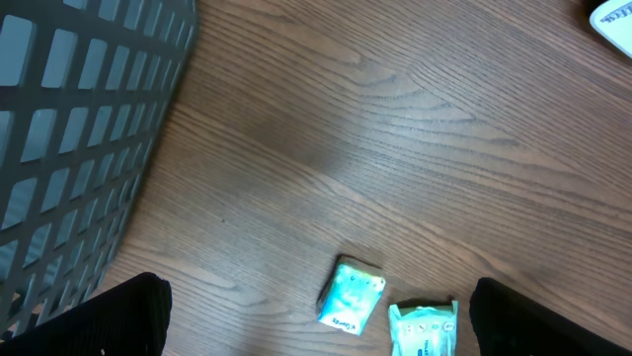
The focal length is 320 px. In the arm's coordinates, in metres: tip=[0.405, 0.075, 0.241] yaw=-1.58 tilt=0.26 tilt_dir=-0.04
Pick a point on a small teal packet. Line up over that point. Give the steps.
Small teal packet: at (354, 290)
Where the gripper would land: (315, 164)
Offset right in the picture: about 0.041 m
Offset up in the picture: about -0.130 m
Picture right, in the arm's axes = (cos(yaw), sin(yaw)) = (cos(-1.58), sin(-1.58)) = (-0.009, -1.000)
Picture up, in the arm's axes = (-sin(yaw), cos(yaw)) = (1.000, -0.009)
Move = offset right * picture right + offset up * picture up = 0.041 * (-0.009, -1.000) + (-0.130) * (1.000, -0.009) = (-0.130, -0.040) m
New position = tip + move = (0.405, 0.075) + (-0.130, -0.040) = (0.275, 0.035) m
Length of the move = sqrt((-0.130)^2 + (-0.040)^2) = 0.136 m
Lined up to begin with (within 0.02 m)? 0.136 >= 0.02, so no
